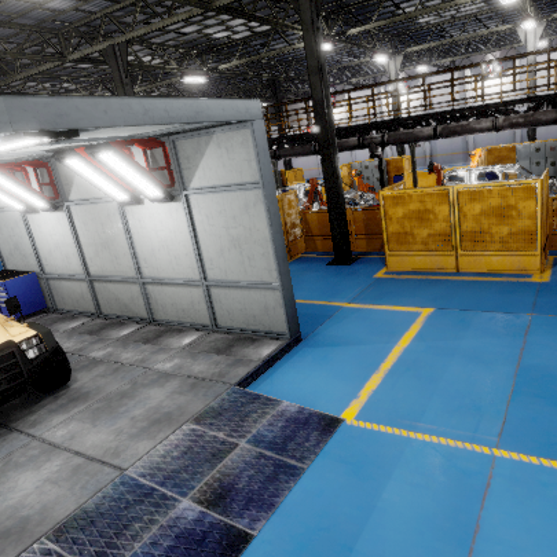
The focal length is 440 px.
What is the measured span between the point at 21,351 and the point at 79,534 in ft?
11.5

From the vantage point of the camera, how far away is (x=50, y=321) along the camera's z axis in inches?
493

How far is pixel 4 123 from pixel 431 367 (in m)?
6.27

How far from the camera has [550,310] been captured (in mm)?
7899

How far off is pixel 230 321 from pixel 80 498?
4.44 metres

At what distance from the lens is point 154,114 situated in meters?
5.91

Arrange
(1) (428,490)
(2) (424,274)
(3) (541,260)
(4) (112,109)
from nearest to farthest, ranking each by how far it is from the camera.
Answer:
(1) (428,490) → (4) (112,109) → (3) (541,260) → (2) (424,274)

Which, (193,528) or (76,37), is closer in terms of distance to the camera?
(193,528)

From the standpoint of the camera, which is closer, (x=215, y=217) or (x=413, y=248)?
(x=215, y=217)

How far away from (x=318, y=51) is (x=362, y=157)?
3366 cm

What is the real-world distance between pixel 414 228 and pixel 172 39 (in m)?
16.0

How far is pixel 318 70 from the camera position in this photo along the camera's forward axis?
12.1 meters

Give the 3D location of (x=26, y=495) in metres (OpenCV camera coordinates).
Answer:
(-2.90, 2.56, 5.72)

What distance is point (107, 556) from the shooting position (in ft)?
15.3

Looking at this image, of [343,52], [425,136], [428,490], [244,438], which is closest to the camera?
[428,490]

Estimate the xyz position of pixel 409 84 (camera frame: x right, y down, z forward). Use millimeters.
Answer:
(12241, -17975, 39077)

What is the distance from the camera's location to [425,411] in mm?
5841

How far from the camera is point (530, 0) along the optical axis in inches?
762

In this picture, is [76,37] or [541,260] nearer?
[541,260]

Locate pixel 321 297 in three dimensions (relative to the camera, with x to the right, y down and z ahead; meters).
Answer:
(1.14, 0.48, 11.00)

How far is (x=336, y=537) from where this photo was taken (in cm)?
433

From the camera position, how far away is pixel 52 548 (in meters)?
4.86

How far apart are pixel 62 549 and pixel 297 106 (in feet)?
155
